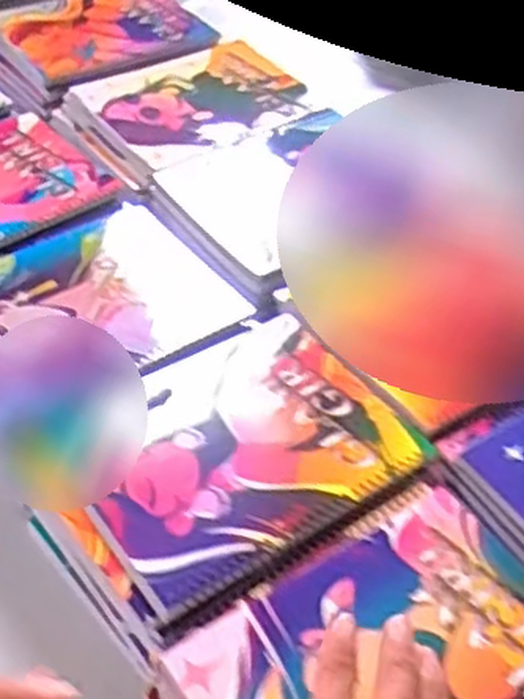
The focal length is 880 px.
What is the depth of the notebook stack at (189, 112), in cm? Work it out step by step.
Edges: (60, 109), (317, 105)
Physical size ~ 23.8 cm
Size in pixels = sqrt((317 - 60)**2 + (109 - 105)**2) = 257 px
Distance from the camera = focal length * physical size / size in pixels = 880 * 23.8 / 257 = 81.5 cm
